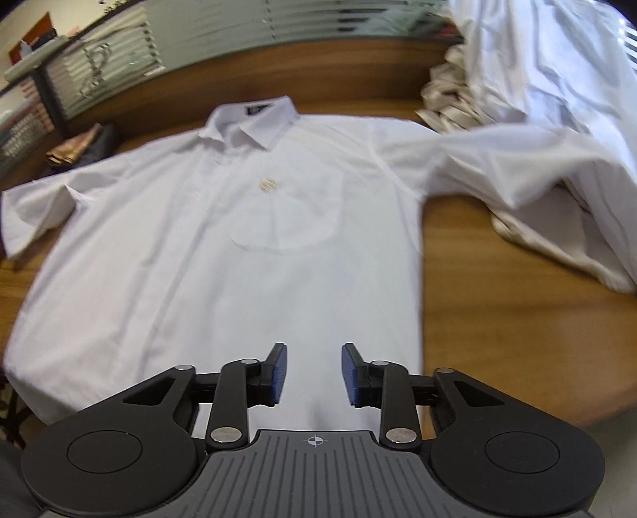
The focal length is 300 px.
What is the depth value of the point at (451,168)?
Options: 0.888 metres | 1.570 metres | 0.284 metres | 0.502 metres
0.284 metres
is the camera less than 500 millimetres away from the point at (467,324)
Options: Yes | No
Yes
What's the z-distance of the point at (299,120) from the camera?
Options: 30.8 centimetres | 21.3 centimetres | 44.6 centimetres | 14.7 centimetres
44.6 centimetres
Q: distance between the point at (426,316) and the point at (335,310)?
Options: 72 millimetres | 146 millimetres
72 millimetres
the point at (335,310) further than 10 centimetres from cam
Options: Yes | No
Yes
